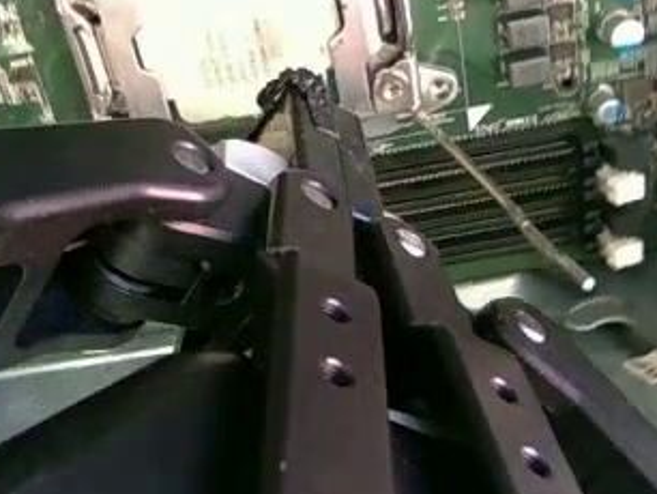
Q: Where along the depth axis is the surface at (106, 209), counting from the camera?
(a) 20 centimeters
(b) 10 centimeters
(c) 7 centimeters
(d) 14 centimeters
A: b
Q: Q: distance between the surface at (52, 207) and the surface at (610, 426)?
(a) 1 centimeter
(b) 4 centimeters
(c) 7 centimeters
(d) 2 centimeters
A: c
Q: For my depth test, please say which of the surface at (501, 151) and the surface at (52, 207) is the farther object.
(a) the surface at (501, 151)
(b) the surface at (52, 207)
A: a
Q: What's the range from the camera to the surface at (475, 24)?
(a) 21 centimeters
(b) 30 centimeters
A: a
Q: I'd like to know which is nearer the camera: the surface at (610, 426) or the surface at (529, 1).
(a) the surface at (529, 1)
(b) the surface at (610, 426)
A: b
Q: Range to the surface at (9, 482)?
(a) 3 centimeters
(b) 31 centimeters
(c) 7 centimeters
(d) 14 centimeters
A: c
